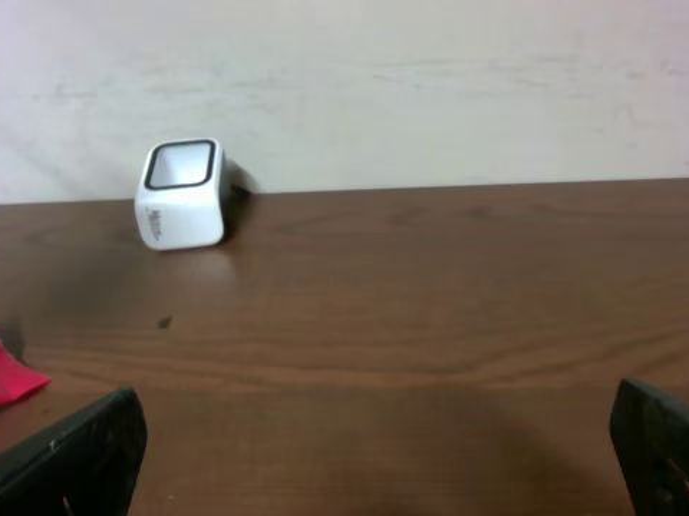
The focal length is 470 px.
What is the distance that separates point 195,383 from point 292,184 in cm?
34.0

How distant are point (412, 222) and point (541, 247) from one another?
0.14 meters

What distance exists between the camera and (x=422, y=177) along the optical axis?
1.956 feet

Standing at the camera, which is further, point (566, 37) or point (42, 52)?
point (42, 52)

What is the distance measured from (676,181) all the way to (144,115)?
0.67 m

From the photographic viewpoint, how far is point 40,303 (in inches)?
17.74

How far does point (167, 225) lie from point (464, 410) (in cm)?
35.6

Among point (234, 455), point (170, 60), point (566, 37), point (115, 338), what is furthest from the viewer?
point (170, 60)

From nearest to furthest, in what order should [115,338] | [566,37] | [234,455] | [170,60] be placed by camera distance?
[234,455] < [115,338] < [566,37] < [170,60]

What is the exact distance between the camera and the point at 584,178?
0.57 metres

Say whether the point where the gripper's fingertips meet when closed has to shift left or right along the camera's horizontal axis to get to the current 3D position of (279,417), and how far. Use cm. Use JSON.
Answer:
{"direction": "left", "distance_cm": 4.7}

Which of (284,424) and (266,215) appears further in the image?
(266,215)

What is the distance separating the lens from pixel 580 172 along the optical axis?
0.57 meters

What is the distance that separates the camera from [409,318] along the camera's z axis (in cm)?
37.7

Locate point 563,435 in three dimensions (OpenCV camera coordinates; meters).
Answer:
(0.131, 0.106, 0.270)

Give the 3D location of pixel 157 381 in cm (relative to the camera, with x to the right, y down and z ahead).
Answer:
(-13.5, 9.0, 34.4)

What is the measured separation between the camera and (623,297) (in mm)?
374

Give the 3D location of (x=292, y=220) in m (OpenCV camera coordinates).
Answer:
(-0.061, -0.045, 0.553)

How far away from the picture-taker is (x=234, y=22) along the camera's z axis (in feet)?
1.73

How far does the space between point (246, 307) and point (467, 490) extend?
24.0 centimetres

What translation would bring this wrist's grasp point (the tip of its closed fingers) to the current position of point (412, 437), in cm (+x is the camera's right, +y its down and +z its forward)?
(3.7, 7.5, 18.6)

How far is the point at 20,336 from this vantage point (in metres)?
0.41

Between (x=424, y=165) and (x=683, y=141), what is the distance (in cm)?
31.6

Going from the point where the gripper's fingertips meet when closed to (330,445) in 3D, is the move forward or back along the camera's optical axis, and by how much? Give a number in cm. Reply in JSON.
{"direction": "forward", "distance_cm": 18.8}

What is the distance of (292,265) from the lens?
0.47 m

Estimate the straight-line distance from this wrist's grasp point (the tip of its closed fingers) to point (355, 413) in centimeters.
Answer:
21.7

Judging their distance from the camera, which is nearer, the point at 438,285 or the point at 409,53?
the point at 438,285
